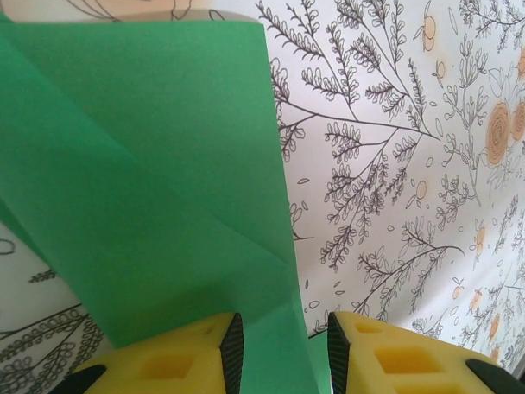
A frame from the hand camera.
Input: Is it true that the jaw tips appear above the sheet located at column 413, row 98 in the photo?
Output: No
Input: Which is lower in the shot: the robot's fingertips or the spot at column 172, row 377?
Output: The spot at column 172, row 377
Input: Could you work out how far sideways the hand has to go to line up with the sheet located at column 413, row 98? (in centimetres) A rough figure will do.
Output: Right 5 centimetres
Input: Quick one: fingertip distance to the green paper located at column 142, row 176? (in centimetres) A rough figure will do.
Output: 5 centimetres
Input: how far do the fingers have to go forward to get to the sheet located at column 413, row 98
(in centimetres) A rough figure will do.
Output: 8 centimetres
